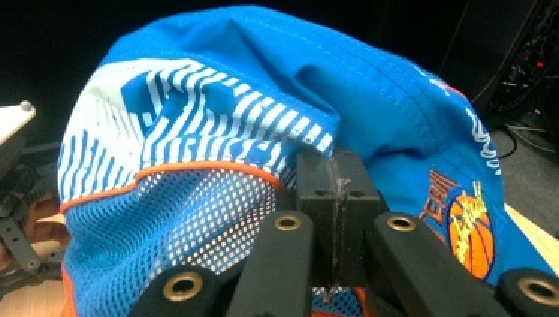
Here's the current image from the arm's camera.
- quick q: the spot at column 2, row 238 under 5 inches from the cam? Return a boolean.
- false
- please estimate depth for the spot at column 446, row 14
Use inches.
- ~46.6 inches
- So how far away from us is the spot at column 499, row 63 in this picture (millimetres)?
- ~1169 millimetres
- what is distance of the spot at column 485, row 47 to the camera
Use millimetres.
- ~1170 millimetres
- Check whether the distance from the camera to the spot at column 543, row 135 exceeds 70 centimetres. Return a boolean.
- true
